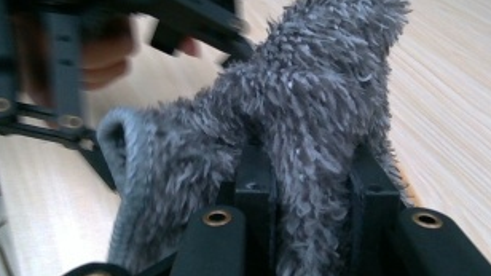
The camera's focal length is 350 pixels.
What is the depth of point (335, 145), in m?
0.082
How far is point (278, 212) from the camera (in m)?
0.081
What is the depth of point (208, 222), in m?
0.069
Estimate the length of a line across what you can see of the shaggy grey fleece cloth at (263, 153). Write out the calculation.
Real size ≈ 8.9 cm
Opposite edges: (102, 150), (392, 157)
Size in the image = √((392 - 102)² + (157 - 150)²) = 290 px
